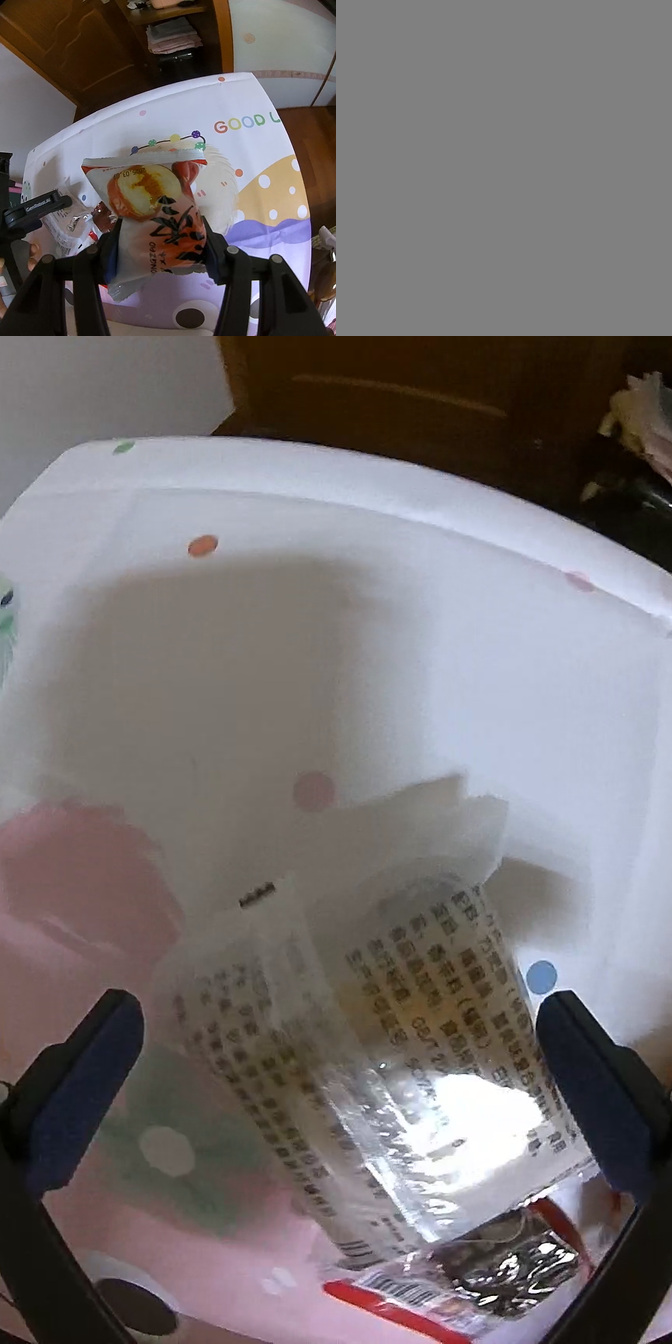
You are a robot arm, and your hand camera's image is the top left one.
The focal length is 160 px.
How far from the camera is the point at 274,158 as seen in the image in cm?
17.6

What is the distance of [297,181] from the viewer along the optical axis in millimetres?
157

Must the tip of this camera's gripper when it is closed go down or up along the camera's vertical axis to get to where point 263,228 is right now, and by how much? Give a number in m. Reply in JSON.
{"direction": "down", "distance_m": 0.026}

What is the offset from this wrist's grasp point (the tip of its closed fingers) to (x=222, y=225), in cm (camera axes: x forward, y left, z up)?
(4.4, -7.0, -2.3)

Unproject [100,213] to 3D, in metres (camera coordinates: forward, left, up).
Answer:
(0.173, 0.081, -0.054)

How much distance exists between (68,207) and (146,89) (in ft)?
4.445

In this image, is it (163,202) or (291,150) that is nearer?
(163,202)

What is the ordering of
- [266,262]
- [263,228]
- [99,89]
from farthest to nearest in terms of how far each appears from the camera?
[99,89] > [263,228] > [266,262]

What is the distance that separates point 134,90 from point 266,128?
137.5 centimetres

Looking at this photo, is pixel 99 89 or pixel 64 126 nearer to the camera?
pixel 64 126

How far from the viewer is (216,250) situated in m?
0.074

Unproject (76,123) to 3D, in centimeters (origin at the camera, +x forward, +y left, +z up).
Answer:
(31.1, 21.0, 10.7)

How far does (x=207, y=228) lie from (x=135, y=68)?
4.508 ft

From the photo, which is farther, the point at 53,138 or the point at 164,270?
the point at 53,138

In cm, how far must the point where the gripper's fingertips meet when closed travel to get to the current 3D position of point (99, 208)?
9.4

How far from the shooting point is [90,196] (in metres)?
0.236

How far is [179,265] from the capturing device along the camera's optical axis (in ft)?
0.252

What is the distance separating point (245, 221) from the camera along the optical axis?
0.540 feet

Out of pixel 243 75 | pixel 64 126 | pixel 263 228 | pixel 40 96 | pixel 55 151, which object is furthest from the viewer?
pixel 64 126

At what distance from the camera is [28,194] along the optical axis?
30.9 cm

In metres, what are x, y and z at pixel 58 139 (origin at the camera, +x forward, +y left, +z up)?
(0.318, 0.268, 0.076)

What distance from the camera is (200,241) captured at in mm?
82

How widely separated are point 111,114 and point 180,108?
0.135m

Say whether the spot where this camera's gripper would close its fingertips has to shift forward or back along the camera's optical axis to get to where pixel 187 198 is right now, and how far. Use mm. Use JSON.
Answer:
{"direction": "back", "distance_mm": 35}

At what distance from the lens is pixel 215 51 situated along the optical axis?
527 millimetres

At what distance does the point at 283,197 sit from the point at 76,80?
154.1 centimetres

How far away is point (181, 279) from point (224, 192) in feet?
0.402
